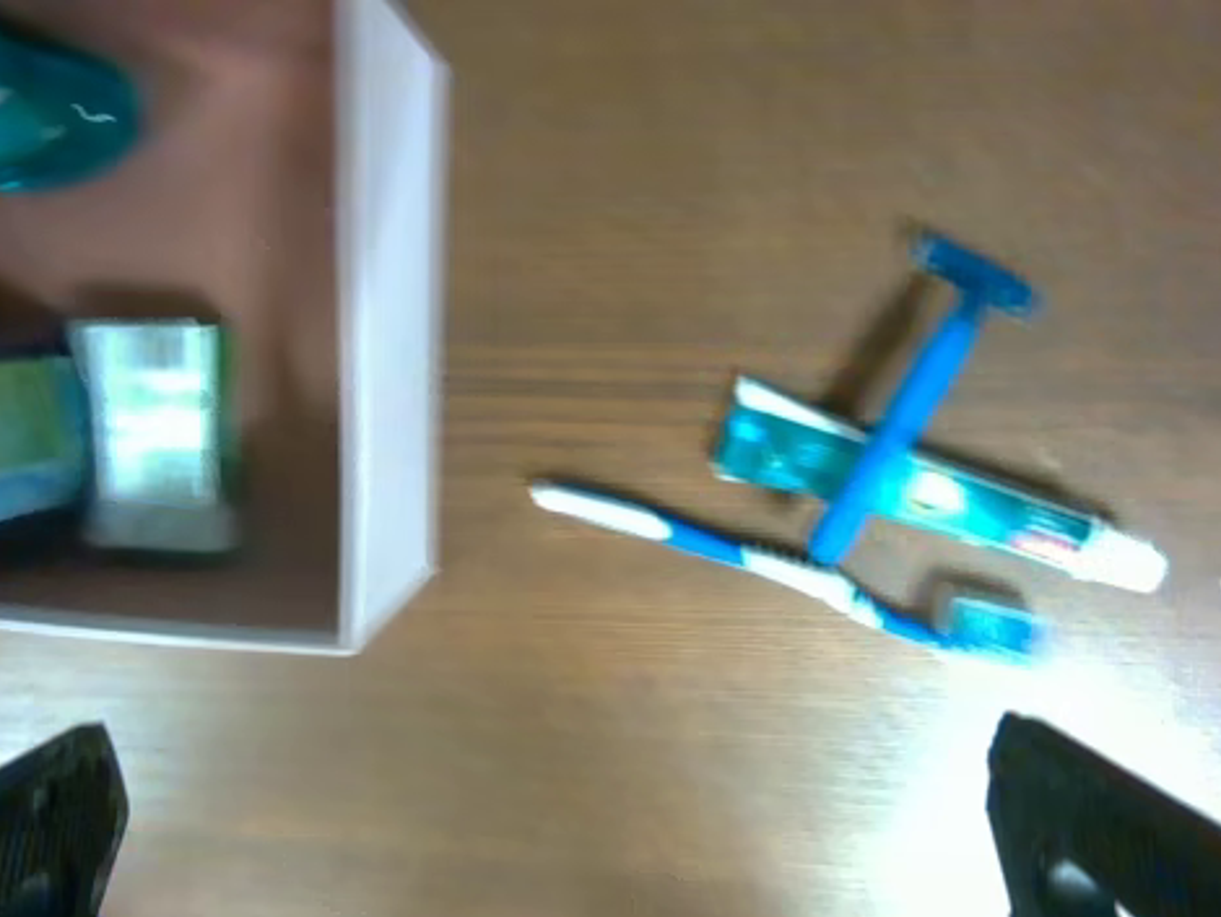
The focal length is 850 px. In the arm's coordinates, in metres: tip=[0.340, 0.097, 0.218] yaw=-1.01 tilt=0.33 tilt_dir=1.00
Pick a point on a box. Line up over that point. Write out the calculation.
Box: pixel (258, 224)
Going straight down, the gripper lands at: (615, 480)
Gap right in the image ≈ -0.139 m
Gap up in the image ≈ 0.097 m
Image right, in the arm's axes = (cos(yaw), sin(yaw)) = (cos(-1.01), sin(-1.01)) = (0.532, -0.847)
Image up, in the arm's axes = (-sin(yaw), cos(yaw)) = (0.847, 0.532)
Move = gap right × image right + gap up × image up = -0.139 × (0.532, -0.847) + 0.097 × (0.847, 0.532) = (0.008, 0.169) m
New position = tip + move = (0.340, 0.097) + (0.008, 0.169) = (0.348, 0.266) m
Length of the move = √(0.008² + 0.169²) = 0.169 m
Lined up before the move (within 0.02 m)? 0.169 ≥ 0.02, so no
